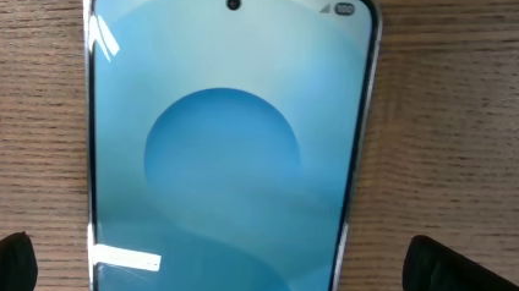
How far into the scene is the phone at column 231, row 59, counting from the camera?
Answer: About 4 inches.
Would the jaws have to travel up or down in the wrist-cam image to be aimed directly at the phone at column 231, row 59?
Answer: Nudge it up.
